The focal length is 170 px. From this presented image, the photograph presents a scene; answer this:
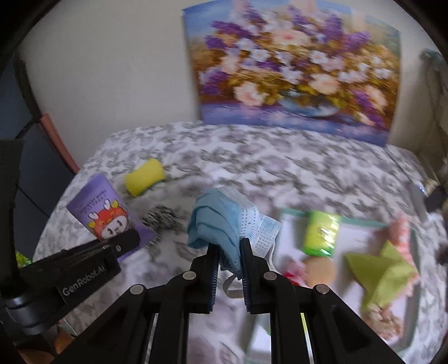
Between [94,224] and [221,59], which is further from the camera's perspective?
[221,59]

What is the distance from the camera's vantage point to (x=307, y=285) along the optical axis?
0.196 meters

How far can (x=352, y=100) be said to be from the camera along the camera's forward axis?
0.307 meters

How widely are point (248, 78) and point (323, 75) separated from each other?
0.198 meters

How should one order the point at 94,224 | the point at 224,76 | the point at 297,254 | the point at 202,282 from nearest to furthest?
the point at 202,282 → the point at 94,224 → the point at 297,254 → the point at 224,76

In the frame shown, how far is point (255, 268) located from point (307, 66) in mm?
452

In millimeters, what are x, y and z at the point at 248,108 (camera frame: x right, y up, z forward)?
(59, 248, 430)

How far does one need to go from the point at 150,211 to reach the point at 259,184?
8.21 inches

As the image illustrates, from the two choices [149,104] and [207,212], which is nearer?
[207,212]

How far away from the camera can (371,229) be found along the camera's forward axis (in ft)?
0.718

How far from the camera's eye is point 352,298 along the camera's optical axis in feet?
0.563

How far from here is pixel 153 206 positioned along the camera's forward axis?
0.335 metres

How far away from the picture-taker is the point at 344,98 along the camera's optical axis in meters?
0.313

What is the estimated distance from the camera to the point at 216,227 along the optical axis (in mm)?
106

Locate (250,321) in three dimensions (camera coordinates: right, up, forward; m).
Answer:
(0.032, -0.170, 0.188)

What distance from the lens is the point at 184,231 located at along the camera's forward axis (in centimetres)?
29.1

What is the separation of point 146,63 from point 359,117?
687 millimetres
